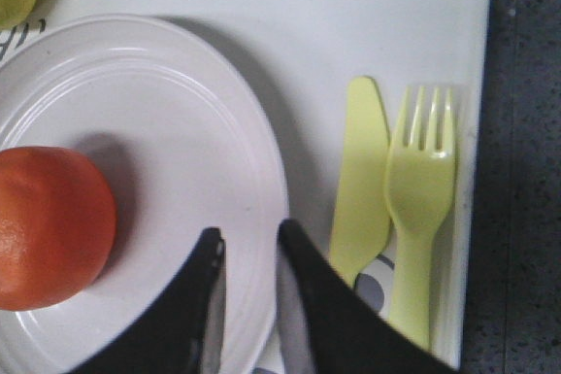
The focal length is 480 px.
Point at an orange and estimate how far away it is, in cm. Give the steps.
Position in the image: (31, 222)
Opposite edges: (30, 147), (30, 308)
Apparent size = 308 - 147 = 161 px
Physical size ≈ 6.5 cm
Distance = focal length × physical size / apparent size = 480 × 6.5 / 161 = 19.4 cm
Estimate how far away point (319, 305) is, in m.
0.077
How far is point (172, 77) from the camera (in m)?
0.244
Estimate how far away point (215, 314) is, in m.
0.085
